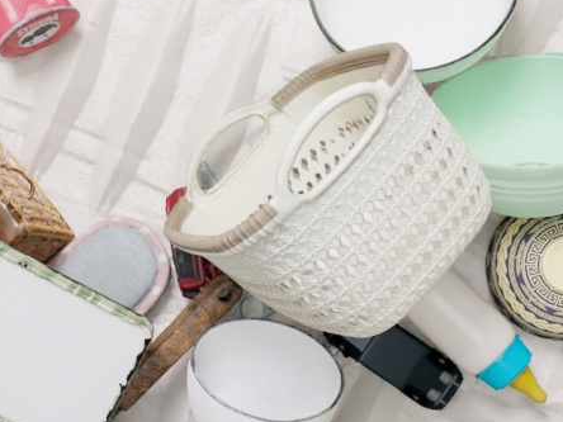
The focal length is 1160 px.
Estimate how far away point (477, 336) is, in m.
0.851
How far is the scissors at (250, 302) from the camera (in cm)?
92.6
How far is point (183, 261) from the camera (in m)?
0.906
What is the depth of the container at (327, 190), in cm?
80.7
